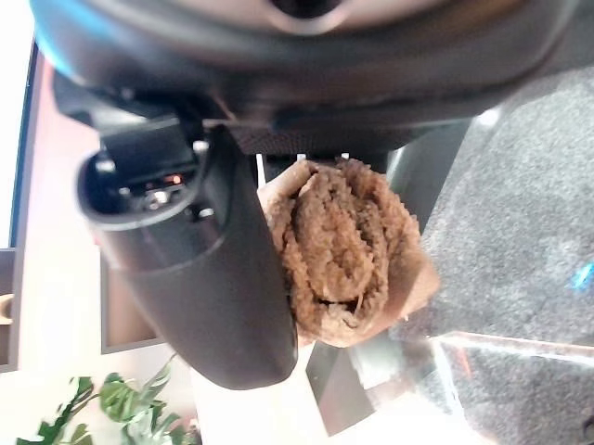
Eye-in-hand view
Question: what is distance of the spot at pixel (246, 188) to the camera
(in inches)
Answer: In this image, the depth of the spot at pixel (246, 188) is roughly 2.9 in.

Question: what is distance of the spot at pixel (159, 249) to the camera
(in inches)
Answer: In this image, the depth of the spot at pixel (159, 249) is roughly 2.4 in.

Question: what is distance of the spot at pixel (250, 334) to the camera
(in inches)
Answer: In this image, the depth of the spot at pixel (250, 334) is roughly 3.5 in.

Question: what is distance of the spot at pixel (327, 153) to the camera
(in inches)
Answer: In this image, the depth of the spot at pixel (327, 153) is roughly 3.2 in.

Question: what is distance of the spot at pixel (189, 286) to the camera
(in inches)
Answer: In this image, the depth of the spot at pixel (189, 286) is roughly 2.8 in.

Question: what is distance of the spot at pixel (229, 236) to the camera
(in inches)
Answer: In this image, the depth of the spot at pixel (229, 236) is roughly 2.7 in.

